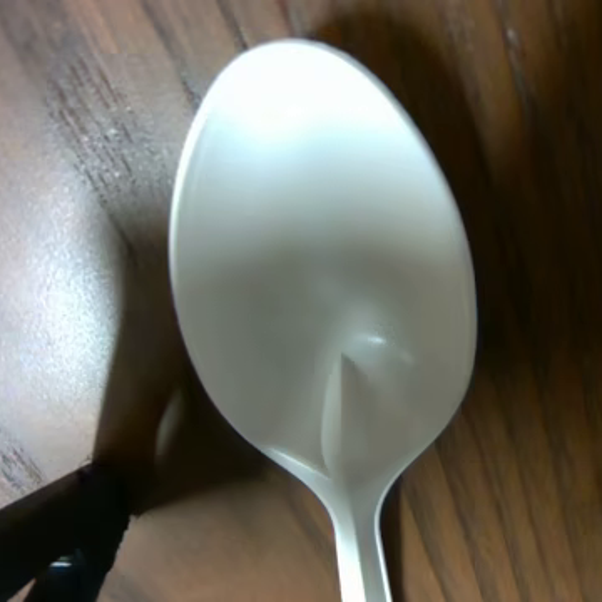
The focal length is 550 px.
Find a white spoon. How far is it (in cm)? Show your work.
Pixel: (325, 285)
Opposite edges: (190, 349), (473, 292)
Apparent span = sqrt((473 - 190)**2 + (349 - 292)**2) = 289 px
Actual span ~ 3.9 cm
Distance = focal length * actual span / apparent span = 550 * 3.9 / 289 = 7.4 cm
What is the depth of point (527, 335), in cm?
8.3
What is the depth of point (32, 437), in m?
0.09
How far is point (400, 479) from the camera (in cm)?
9.5
